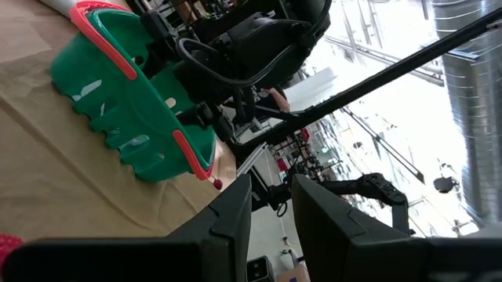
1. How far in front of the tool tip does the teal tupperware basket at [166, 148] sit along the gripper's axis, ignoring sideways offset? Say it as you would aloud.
eighteen centimetres
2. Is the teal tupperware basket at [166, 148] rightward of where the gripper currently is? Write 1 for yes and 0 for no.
0
